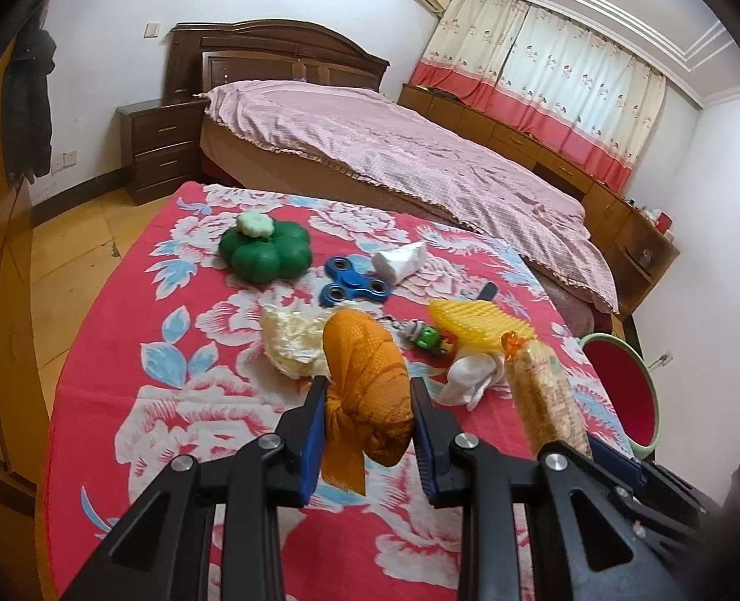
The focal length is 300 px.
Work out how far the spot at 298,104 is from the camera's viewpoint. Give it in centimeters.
127.3 centimeters
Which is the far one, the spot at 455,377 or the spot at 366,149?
the spot at 366,149
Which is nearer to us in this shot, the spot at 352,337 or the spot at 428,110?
the spot at 352,337
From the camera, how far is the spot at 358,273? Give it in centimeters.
29.6 centimeters
